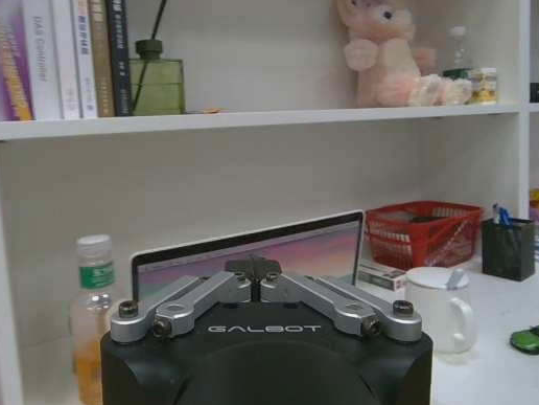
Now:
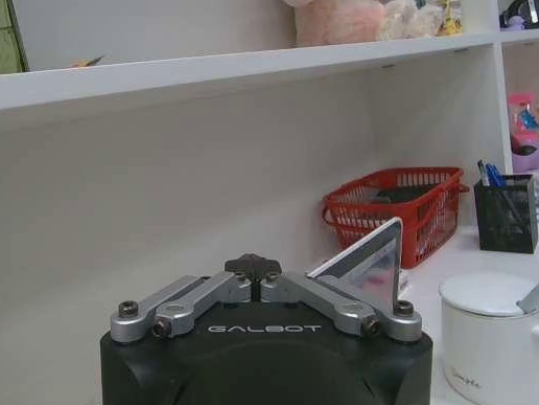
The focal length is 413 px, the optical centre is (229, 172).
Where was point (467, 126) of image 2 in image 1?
[493, 175]
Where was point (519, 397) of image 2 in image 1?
[438, 341]
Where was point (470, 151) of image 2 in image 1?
[494, 195]
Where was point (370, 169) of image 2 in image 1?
[411, 198]
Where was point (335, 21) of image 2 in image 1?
[383, 84]
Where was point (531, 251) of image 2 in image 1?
[519, 279]
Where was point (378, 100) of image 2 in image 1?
[426, 144]
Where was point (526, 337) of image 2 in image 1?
[448, 305]
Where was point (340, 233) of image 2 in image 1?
[371, 241]
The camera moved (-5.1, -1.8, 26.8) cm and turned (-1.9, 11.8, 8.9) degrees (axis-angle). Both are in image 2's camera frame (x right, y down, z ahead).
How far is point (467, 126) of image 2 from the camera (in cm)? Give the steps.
Same point in image 1: (493, 175)
Lens distortion: small
With the camera's turn undone = (493, 175) rotated by (1.9, -11.8, -8.9) degrees = (383, 131)
Shift in x = 383 - 467 = -84 px
Pixels from centre = 383 - 229 = 154 px
Depth = (focal length × move right - pixels from centre × move ahead) / shift = (413 × (-5.1) - 154 × 26.8) / (-84) = (-2106.3 - 4127.2) / (-84) = -6233.5 / (-84) = 74.2 cm
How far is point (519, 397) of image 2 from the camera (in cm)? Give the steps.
Same point in image 1: (438, 341)
Lens distortion: small
With the camera's turn undone = (438, 341) rotated by (1.9, -11.8, -8.9) degrees = (358, 288)
Shift in x = 358 - 519 = -161 px
Pixels from centre = 358 - 229 = 129 px
Depth = (focal length × move right - pixels from centre × move ahead) / shift = (413 × (-5.1) - 129 × 26.8) / (-161) = (-2106.3 - 3457.2) / (-161) = -5563.5 / (-161) = 34.6 cm
